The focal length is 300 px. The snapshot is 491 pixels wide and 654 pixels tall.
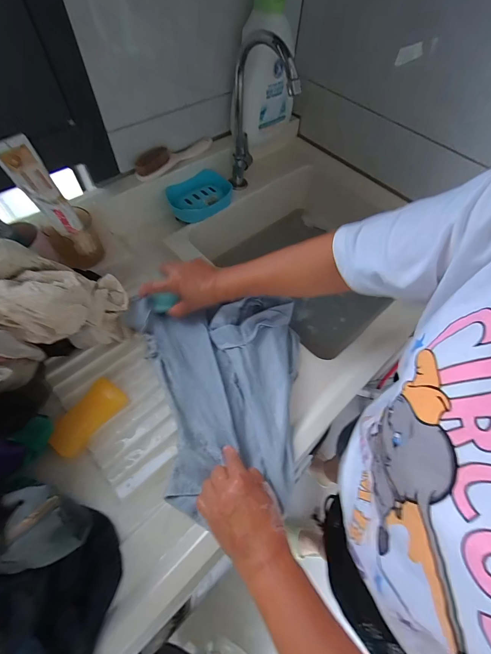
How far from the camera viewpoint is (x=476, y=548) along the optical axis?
0.544ft

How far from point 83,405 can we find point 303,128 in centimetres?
85.7

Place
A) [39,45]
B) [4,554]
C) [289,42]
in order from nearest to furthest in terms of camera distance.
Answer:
[4,554] < [39,45] < [289,42]

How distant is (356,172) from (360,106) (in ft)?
0.447

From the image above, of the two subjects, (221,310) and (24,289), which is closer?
(24,289)

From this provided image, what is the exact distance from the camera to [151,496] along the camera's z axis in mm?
400

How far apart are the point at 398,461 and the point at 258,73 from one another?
0.697 metres

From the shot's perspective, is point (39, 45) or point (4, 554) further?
point (39, 45)

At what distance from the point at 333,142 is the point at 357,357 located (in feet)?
1.918

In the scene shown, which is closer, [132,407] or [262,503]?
[262,503]

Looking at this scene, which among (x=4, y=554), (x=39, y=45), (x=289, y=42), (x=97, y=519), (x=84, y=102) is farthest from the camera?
(x=289, y=42)

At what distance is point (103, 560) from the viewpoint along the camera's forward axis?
0.360 metres

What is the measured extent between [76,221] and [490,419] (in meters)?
0.617

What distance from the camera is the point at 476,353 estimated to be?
0.192 m

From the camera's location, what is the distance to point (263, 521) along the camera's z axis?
32.2 centimetres

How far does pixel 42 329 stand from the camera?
40.0 cm

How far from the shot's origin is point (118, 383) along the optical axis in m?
0.476

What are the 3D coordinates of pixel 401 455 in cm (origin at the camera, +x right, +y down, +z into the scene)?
(12.1, 9.9, 23.3)

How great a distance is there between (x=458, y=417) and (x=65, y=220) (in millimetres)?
615

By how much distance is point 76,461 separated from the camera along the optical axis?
41.5 cm

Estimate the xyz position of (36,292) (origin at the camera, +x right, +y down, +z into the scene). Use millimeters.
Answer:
(-279, -48, 404)

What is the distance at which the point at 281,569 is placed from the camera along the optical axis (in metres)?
0.295

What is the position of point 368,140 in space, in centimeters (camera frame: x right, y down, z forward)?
(31.0, -47.4, 72.6)
